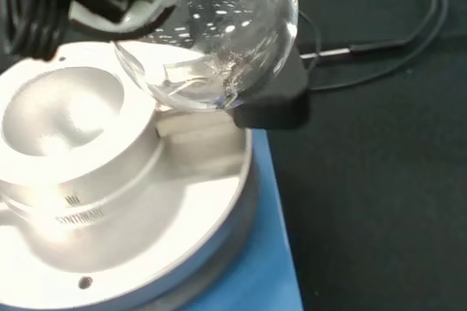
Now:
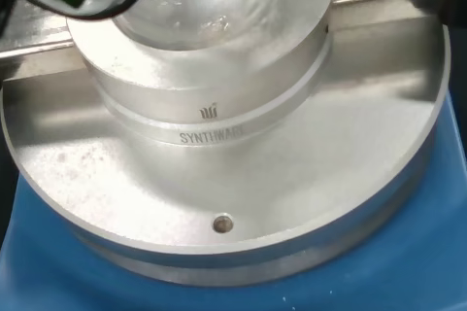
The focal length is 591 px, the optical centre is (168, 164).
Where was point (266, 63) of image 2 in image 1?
[108, 161]
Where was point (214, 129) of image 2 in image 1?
[79, 212]
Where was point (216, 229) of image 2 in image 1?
[80, 287]
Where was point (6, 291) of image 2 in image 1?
out of view
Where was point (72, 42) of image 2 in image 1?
out of view
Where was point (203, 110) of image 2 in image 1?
[67, 197]
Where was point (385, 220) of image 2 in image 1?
[221, 273]
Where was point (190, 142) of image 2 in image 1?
[64, 223]
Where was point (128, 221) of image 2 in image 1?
[16, 287]
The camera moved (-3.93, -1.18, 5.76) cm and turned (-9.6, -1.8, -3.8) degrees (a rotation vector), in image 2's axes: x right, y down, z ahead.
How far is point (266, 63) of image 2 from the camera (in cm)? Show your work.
In image 1: (108, 161)
Lens distortion: small
Without the rotation = (108, 161) rotated by (9.6, 1.8, 3.8) degrees = (130, 58)
Shift in x = 130 - 266 = -136 px
Pixels from centre = 130 - 168 = -38 px
Depth = (focal length * move right - pixels from centre * move ahead) / shift = (591 * (-3.93) - (-38) * 5.76) / (-136) = (-2322.63 - (-218.88)) / (-136) = -2103.75 / (-136) = 15.5 cm
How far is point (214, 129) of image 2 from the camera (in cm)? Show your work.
In image 1: (79, 212)
Lens distortion: small
Without the rotation = (79, 212) rotated by (9.6, 1.8, 3.8) degrees = (98, 107)
Shift in x = 98 - 214 = -116 px
Pixels from centre = 98 - 168 = -70 px
Depth = (focal length * move right - pixels from centre * move ahead) / shift = (591 * (-3.93) - (-70) * 5.76) / (-116) = (-2322.63 - (-403.2)) / (-116) = -1919.43 / (-116) = 16.5 cm
